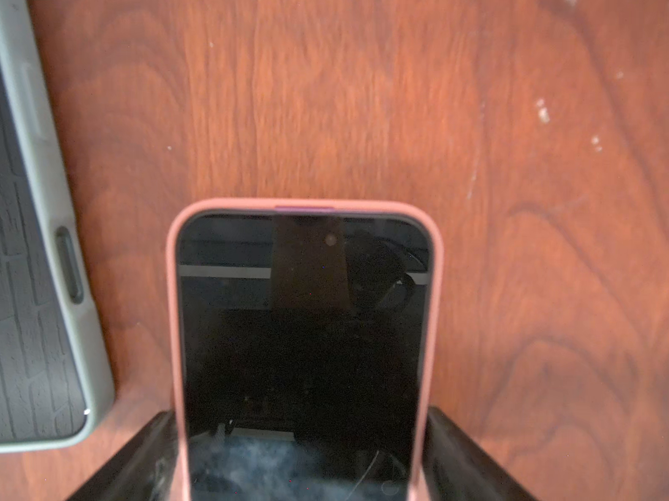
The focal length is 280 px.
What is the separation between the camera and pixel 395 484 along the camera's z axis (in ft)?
0.269

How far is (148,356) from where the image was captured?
8.6 centimetres

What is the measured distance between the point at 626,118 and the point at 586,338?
62mm

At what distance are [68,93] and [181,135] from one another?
3.3 centimetres

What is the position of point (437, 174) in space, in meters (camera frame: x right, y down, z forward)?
(0.029, -0.021, 0.087)

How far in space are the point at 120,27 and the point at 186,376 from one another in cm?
9.1

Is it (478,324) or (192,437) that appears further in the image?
(478,324)

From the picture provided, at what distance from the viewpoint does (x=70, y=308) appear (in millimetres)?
76

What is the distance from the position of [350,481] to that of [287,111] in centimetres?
9.9

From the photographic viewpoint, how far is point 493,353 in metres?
0.099

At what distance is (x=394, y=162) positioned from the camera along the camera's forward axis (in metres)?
0.085

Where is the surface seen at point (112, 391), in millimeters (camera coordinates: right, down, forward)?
(-75, 45, 86)

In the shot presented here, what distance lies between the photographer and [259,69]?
3.04 inches

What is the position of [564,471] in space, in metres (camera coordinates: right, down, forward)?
(0.079, 0.073, 0.109)

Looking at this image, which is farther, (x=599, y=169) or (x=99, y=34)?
(x=599, y=169)

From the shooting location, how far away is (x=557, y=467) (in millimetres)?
108

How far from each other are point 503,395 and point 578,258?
0.154 ft

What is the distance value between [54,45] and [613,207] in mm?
165

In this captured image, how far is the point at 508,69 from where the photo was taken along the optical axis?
0.085m

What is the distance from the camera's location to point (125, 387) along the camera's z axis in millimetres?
87
